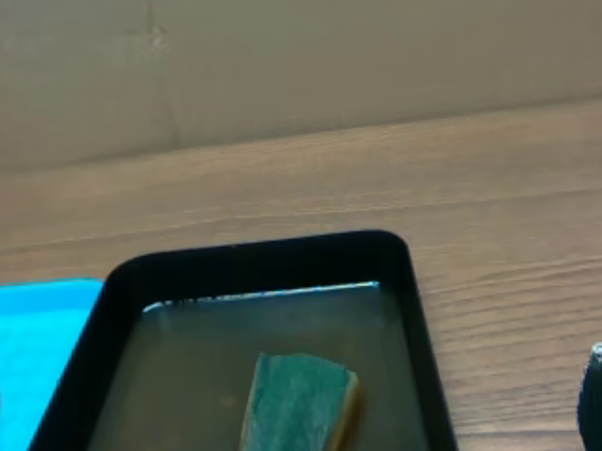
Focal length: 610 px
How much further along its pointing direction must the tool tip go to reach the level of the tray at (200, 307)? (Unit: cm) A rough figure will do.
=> Around 25 cm.
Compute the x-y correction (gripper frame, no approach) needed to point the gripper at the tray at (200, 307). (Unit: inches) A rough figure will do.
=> Left by 2 in, down by 7 in.
